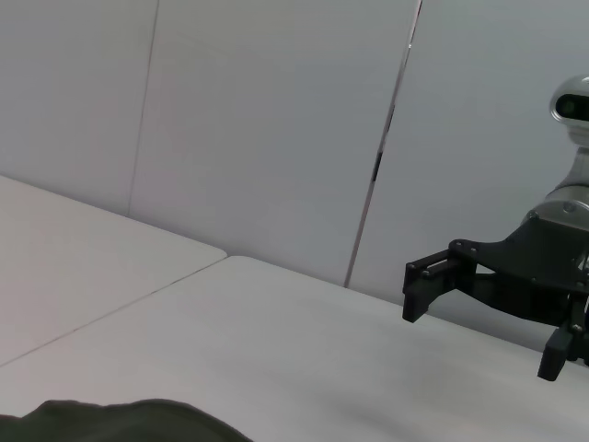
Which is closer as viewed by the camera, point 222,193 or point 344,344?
point 344,344

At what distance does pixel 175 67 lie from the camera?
2.861 ft

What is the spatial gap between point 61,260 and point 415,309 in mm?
496

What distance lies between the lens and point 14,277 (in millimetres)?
626

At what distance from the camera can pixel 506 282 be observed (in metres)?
0.359

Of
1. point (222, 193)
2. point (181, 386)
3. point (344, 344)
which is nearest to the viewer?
point (181, 386)

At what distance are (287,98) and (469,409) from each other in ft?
1.600

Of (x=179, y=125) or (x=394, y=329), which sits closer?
(x=394, y=329)

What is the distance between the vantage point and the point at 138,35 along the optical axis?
0.882m

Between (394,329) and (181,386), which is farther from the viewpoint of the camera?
(394,329)

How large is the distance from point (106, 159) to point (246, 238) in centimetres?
27.9

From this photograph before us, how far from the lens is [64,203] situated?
0.947 meters

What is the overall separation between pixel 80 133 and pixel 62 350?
542 mm

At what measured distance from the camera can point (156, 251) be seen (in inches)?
31.95

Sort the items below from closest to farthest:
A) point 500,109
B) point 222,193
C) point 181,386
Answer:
point 181,386
point 500,109
point 222,193

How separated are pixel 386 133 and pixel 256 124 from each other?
0.196 meters

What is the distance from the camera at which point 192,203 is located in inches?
35.71

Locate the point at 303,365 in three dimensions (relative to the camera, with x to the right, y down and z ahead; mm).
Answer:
(15, 143, 570)

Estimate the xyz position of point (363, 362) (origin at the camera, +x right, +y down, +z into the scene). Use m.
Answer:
(0.080, 0.149, 0.606)

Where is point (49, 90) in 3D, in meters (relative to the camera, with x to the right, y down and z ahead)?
(-0.402, -0.225, 0.952)

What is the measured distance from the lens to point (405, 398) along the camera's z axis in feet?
1.806

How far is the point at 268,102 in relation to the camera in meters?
0.833

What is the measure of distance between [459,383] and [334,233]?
0.977 feet
